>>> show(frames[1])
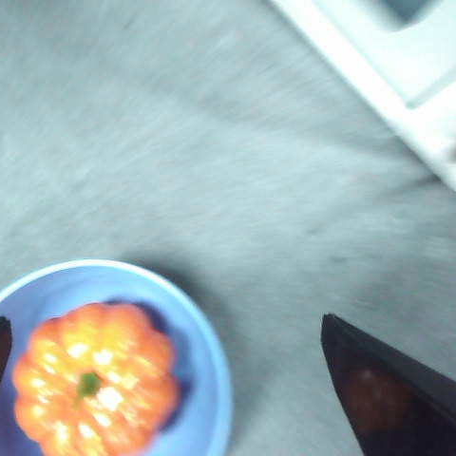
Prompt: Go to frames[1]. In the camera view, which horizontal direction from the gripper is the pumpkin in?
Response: Left.

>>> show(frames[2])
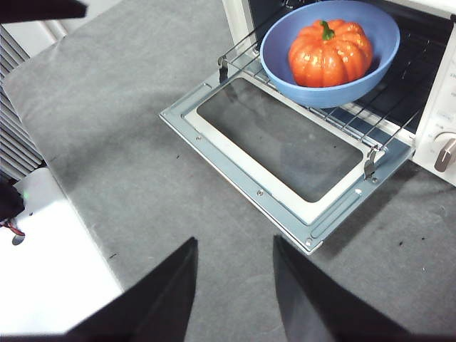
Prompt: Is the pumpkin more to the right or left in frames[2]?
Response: Right.

